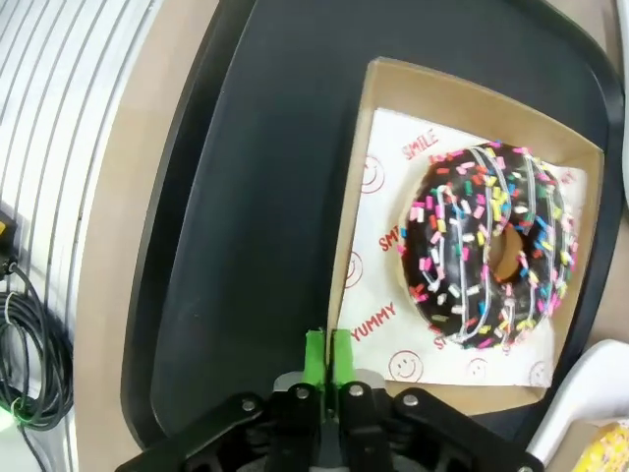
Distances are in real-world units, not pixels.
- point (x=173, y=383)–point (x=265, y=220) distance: 10.2cm
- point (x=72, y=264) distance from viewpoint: 29.4cm
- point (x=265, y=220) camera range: 16.7cm
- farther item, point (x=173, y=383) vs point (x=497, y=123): point (x=173, y=383)
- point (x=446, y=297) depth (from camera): 13.6cm
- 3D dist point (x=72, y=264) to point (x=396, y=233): 31.1cm
